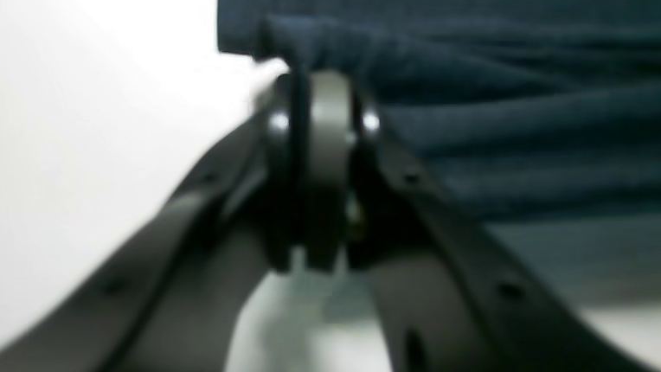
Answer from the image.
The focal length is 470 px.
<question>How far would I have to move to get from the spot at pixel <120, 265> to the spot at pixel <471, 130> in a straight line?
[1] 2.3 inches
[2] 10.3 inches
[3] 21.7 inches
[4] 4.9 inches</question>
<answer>[4] 4.9 inches</answer>
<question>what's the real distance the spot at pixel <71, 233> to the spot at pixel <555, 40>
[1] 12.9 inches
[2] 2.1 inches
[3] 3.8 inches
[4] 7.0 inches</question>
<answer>[4] 7.0 inches</answer>
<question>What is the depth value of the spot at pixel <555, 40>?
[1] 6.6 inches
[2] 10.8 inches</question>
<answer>[1] 6.6 inches</answer>
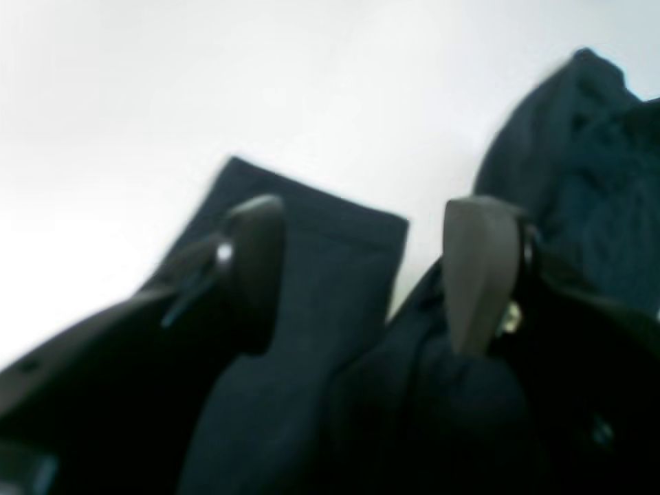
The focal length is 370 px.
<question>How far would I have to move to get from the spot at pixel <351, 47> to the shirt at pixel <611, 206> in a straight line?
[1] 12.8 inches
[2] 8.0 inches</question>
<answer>[2] 8.0 inches</answer>
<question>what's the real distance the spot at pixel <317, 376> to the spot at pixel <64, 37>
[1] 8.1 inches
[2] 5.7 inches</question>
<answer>[1] 8.1 inches</answer>
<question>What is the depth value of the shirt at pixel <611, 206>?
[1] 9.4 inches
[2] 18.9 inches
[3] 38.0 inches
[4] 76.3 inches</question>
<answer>[1] 9.4 inches</answer>
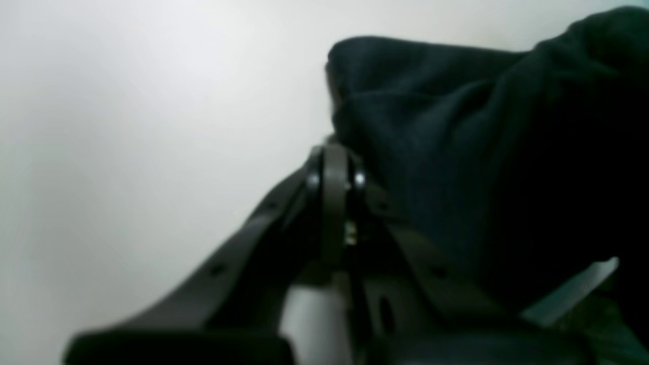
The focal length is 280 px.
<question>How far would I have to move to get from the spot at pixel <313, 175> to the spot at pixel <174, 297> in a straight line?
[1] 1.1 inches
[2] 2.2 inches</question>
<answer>[2] 2.2 inches</answer>
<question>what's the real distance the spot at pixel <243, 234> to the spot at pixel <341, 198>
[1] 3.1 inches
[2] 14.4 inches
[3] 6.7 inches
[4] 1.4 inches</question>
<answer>[4] 1.4 inches</answer>
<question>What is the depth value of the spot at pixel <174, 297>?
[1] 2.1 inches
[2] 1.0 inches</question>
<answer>[1] 2.1 inches</answer>
